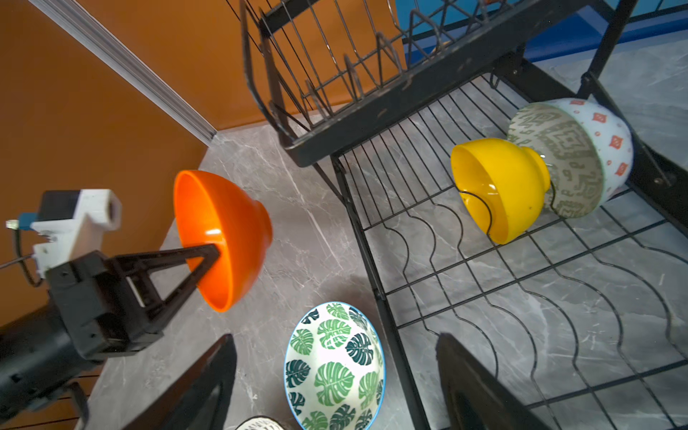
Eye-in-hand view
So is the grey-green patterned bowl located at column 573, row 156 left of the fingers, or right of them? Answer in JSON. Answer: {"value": "right"}
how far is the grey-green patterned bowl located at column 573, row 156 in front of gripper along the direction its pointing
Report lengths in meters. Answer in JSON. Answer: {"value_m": 0.206}
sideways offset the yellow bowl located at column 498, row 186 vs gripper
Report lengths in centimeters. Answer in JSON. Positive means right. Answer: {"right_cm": 14.2}
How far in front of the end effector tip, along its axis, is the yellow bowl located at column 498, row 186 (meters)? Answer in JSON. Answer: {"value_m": 0.139}
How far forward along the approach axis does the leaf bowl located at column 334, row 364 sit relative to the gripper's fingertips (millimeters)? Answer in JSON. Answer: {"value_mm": 128}
